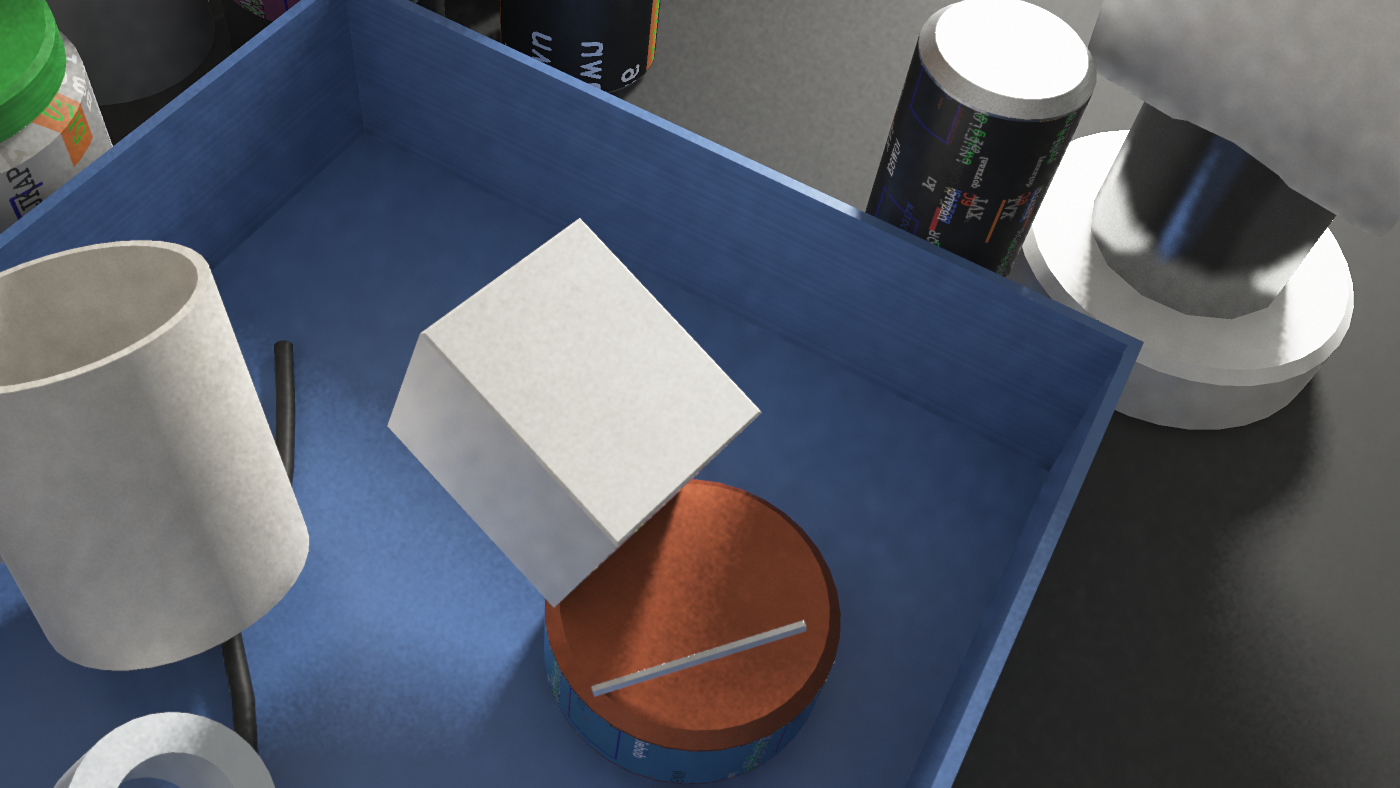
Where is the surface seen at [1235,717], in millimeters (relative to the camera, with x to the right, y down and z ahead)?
(168, 102, 400)

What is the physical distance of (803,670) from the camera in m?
0.352

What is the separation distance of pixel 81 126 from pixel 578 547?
205 millimetres

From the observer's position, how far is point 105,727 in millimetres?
357

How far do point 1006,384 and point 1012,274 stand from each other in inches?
2.70

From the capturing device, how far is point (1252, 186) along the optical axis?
15.82 inches

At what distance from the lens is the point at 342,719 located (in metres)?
0.365

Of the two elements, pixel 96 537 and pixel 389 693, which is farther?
pixel 389 693

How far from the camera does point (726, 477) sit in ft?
1.403

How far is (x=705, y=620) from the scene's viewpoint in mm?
357

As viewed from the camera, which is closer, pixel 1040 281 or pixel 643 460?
pixel 643 460

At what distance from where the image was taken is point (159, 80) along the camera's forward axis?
0.504 meters

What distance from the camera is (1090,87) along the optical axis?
36.6 centimetres

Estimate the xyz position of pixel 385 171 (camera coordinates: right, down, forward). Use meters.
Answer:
(-0.122, -0.086, 0.492)

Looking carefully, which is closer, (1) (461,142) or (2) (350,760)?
(2) (350,760)

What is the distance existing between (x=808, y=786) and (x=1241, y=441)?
0.704 feet

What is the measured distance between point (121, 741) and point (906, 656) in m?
0.223
